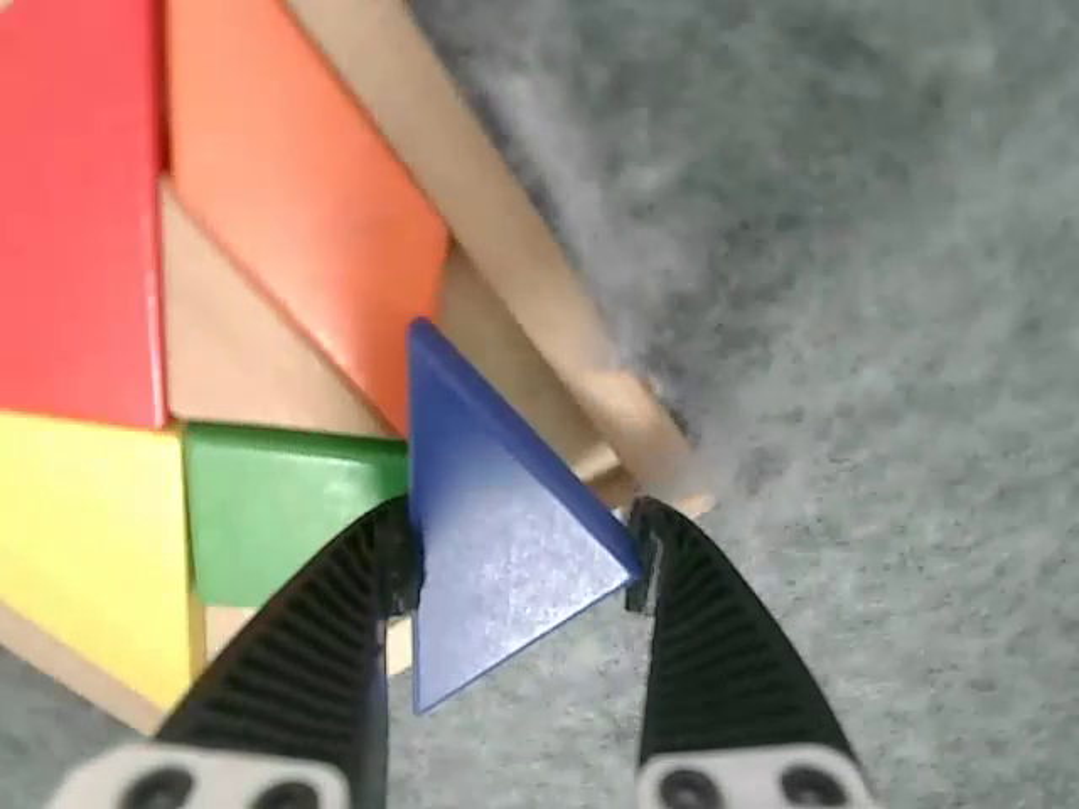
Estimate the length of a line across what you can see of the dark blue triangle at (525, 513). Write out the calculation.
Physical size ≈ 2.8 cm
Edge pixels: (412, 515), (609, 512)
Size in pixels = √((609 - 412)² + (515 - 512)²) = 197 px
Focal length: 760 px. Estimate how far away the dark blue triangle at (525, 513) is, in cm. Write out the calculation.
Distance from the camera = focal length × physical size / size in pixels = 760 × 2.8 / 197 = 10.8 cm
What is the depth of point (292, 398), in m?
0.118
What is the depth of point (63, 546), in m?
0.130
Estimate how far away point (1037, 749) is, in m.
0.186
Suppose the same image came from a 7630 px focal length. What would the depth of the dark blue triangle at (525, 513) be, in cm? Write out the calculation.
Distance from the camera = focal length × physical size / size in pixels = 7630 × 2.8 / 197 = 108.4 cm
